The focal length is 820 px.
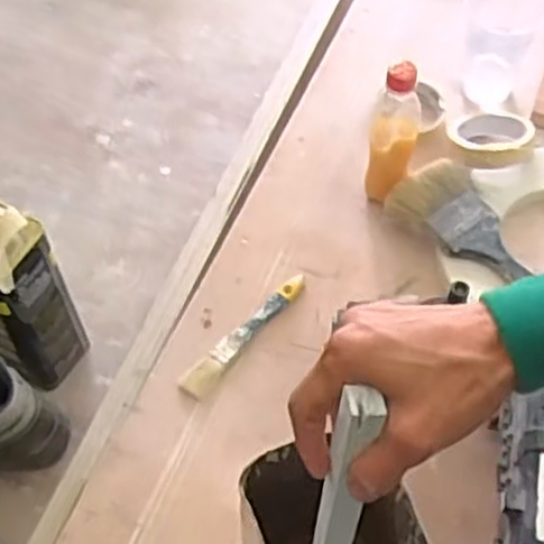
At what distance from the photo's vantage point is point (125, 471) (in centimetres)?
76.7

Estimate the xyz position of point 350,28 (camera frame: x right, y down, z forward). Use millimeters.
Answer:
(104, -320, 1099)

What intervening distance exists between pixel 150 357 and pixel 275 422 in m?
0.239

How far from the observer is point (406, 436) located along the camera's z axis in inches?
14.65

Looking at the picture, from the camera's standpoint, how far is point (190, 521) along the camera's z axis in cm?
73.1

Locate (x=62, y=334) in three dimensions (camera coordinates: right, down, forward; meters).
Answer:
(-0.245, 0.074, 0.963)

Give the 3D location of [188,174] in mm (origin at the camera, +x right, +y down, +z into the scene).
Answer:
(-120, -141, 1208)

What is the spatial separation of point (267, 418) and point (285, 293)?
13.8 cm

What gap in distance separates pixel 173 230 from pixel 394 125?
38.9cm

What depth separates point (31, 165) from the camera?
1.218m

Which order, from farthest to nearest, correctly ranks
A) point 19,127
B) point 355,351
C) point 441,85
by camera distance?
point 19,127, point 441,85, point 355,351

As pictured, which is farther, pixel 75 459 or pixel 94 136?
pixel 94 136

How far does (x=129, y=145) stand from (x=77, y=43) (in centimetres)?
23.5

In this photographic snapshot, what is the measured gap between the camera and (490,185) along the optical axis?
0.914 meters

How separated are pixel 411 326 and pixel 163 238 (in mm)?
756

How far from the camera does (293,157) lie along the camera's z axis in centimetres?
97.1

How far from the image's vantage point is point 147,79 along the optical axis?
4.269 feet

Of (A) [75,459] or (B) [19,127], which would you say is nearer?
(A) [75,459]

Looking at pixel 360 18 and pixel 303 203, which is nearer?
pixel 303 203

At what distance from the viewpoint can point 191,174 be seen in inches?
47.52

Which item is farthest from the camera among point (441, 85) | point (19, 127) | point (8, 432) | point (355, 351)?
point (19, 127)

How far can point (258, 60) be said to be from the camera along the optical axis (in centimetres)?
135.6

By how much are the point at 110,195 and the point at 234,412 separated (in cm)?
50.7
